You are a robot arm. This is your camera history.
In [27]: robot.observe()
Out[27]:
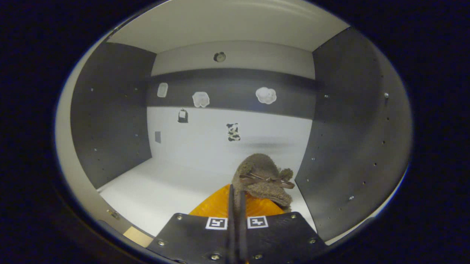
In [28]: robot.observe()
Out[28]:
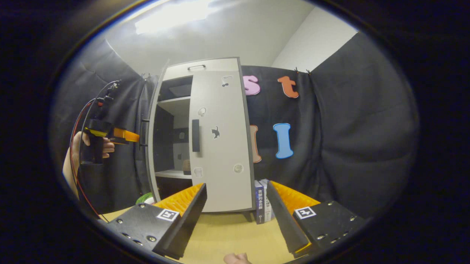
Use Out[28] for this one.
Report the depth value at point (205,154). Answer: 49.4 centimeters.
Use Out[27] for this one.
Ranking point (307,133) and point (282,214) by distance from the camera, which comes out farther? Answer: Point (307,133).
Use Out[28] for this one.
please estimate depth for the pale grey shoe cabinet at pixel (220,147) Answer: 50.5 centimeters.
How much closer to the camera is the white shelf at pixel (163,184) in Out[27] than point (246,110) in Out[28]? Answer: 31.7 centimeters.
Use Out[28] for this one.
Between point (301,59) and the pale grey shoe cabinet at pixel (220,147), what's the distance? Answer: 162.6 centimeters.
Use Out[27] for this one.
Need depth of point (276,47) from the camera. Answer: 22.4 centimeters.
